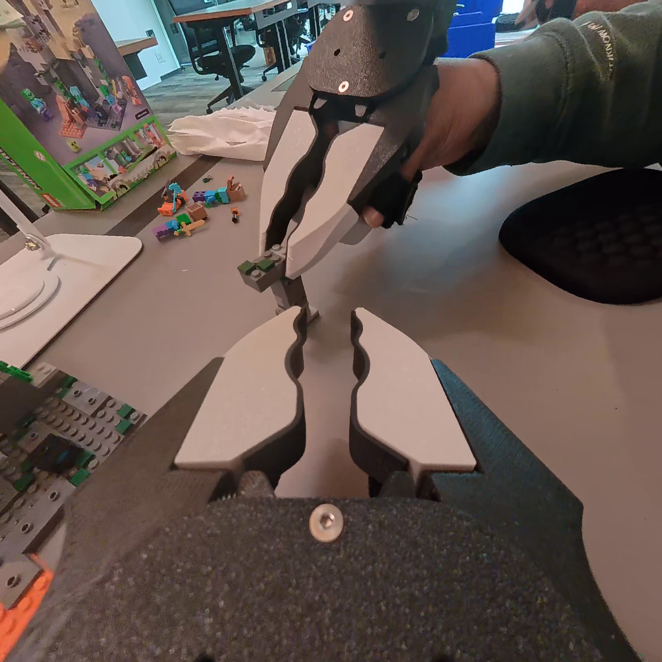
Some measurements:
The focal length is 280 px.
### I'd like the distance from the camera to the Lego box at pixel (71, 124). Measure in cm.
around 34.7 centimeters

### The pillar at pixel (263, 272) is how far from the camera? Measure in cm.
around 16.3 centimeters

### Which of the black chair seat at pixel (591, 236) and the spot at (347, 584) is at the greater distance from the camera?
the black chair seat at pixel (591, 236)

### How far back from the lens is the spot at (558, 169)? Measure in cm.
around 32.2 centimeters

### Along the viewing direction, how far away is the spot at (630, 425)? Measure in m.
around 0.154 meters

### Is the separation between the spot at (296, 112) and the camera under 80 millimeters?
no

